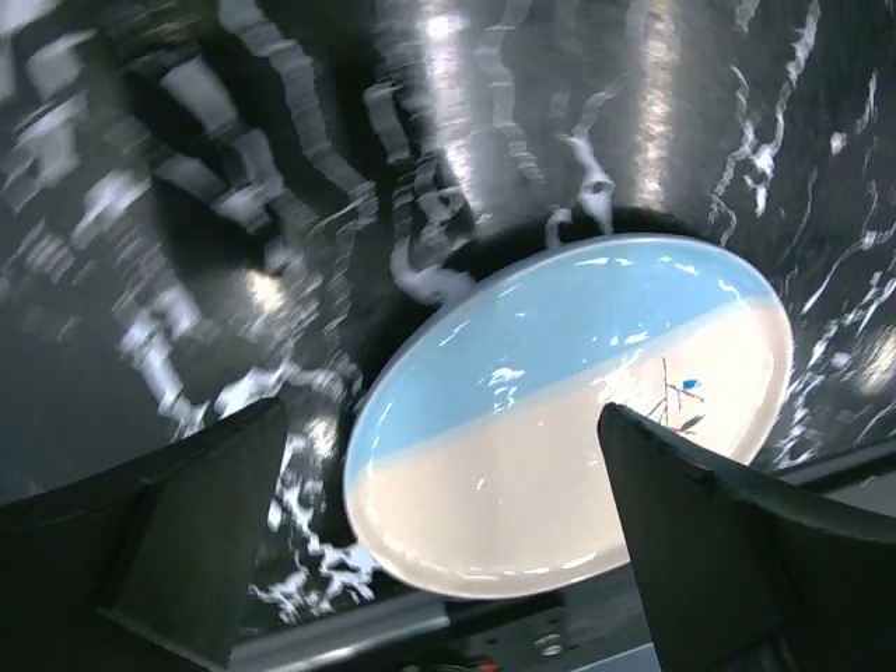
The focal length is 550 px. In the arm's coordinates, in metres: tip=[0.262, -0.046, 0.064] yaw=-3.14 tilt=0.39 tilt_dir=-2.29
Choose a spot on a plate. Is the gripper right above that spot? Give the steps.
Plate: at (480, 497)
Where the gripper would land: (403, 310)
Gap right in the picture ≈ 0.033 m
Gap up in the picture ≈ -0.101 m
Picture right, in the arm's axes = (cos(yaw), sin(yaw)) = (cos(-3.14), sin(-3.14)) = (-1.000, -0.002)
Picture up, in the arm's axes = (-sin(yaw), cos(yaw)) = (0.002, -1.000)
Move = gap right × picture right + gap up × picture up = 0.033 × (-1.000, -0.002) + (-0.101) × (0.002, -1.000) = (-0.033, 0.101) m
Goal = tip + move = (0.262, -0.046) + (-0.033, 0.101) = (0.229, 0.055) m
Length of the move = √((-0.033)² + 0.101²) = 0.106 m
Lined up (within 0.02 m)? 0.106 ≥ 0.02, so no
